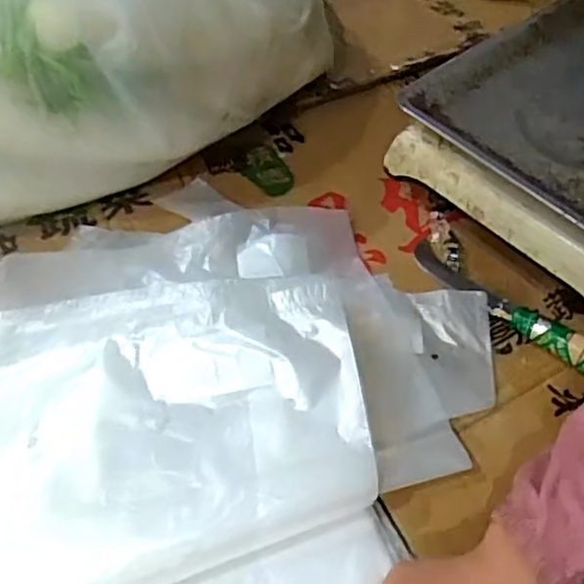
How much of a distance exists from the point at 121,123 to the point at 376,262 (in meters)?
0.23

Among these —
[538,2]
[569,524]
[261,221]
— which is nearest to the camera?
[569,524]

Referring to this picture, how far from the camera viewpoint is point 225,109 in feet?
1.85

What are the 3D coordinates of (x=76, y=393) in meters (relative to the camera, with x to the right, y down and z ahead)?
(-0.126, 0.060, 0.416)

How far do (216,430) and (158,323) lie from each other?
7.8 cm

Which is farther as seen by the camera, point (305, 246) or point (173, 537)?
point (305, 246)

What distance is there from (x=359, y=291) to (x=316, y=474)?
0.17 m

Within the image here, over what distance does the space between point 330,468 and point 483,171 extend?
0.26 m

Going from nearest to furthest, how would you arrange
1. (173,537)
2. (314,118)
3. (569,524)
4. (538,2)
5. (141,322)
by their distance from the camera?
(569,524), (173,537), (141,322), (314,118), (538,2)

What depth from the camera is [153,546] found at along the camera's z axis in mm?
385

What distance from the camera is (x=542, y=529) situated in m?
0.33

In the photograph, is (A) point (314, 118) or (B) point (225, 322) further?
(A) point (314, 118)

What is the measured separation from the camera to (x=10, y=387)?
424 millimetres

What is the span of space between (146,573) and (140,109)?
321 mm

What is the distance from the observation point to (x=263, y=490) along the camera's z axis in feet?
1.29

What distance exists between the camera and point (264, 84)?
588mm

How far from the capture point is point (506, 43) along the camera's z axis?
22.27 inches

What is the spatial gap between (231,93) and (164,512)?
13.50 inches

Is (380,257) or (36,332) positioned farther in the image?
(380,257)

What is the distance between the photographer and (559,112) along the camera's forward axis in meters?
0.51

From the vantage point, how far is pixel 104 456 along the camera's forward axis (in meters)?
0.40

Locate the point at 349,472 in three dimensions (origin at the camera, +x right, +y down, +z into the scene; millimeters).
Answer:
(37, 110, 399)

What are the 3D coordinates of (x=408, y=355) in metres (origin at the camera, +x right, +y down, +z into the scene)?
(0.091, 0.048, 0.485)
